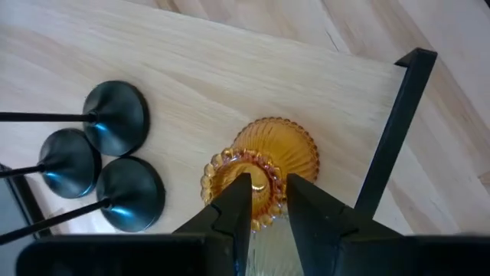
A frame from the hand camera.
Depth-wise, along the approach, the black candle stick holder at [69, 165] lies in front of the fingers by 10.2 cm.
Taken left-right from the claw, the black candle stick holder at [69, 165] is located 17.1 cm to the left.
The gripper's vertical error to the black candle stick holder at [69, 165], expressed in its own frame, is 4.2 cm down.
